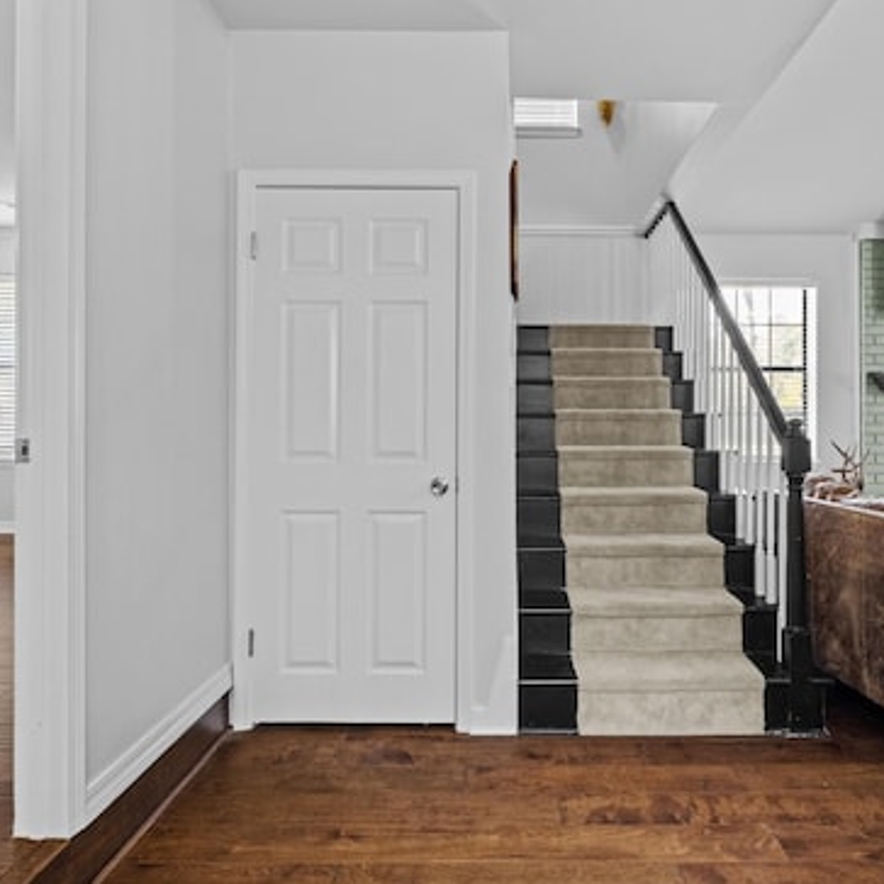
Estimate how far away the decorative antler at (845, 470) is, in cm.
710.2
